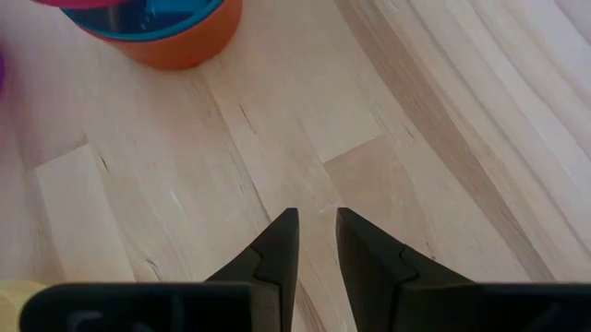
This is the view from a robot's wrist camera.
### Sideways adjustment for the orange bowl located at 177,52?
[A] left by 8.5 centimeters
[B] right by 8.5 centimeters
A

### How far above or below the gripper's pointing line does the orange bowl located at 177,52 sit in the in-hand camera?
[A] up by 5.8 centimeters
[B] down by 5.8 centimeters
A

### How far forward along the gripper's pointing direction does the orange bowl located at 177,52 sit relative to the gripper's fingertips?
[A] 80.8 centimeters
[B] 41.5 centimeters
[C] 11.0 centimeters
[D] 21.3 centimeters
C

